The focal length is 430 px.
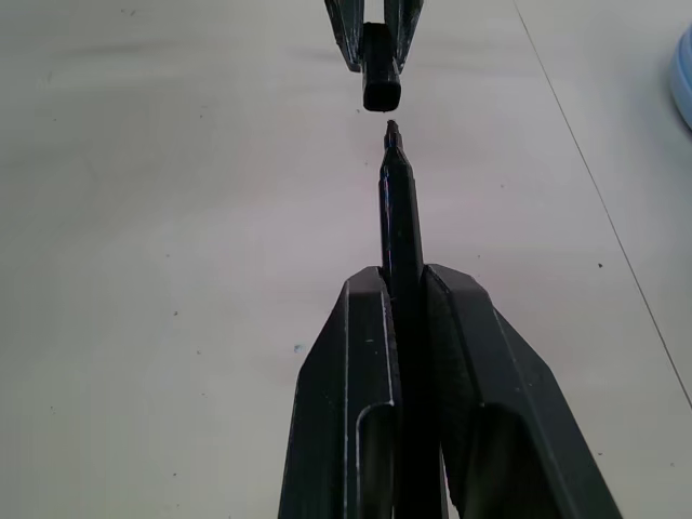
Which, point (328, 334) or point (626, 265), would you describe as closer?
point (328, 334)

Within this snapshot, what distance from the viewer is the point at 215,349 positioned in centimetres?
19.8

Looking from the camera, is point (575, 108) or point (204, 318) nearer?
point (204, 318)

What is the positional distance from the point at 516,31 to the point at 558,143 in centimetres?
11.3

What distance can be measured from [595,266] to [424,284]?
22.3cm

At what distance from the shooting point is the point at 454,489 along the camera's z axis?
0.06m

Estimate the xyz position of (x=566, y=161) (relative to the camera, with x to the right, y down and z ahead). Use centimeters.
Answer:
(15.6, -6.7, 29.2)

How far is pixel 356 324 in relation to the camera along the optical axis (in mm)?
70

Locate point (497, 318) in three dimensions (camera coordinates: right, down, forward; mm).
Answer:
(26, 10, 70)

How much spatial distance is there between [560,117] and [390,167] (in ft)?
0.87

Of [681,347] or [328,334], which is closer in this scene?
[328,334]

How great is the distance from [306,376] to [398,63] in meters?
0.09

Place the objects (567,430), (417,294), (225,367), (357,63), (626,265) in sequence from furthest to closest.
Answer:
1. (626,265)
2. (225,367)
3. (357,63)
4. (417,294)
5. (567,430)

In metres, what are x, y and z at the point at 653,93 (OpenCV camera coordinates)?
(0.252, -0.133, 0.339)

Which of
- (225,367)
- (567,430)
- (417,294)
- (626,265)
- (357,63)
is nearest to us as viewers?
(567,430)

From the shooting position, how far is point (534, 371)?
0.06 meters

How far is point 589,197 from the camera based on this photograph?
0.932 ft

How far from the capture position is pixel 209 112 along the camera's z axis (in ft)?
0.86

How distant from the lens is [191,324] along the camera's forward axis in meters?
0.20

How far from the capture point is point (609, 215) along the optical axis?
0.920 feet

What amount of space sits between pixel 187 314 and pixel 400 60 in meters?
0.15

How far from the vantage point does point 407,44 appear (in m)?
0.12
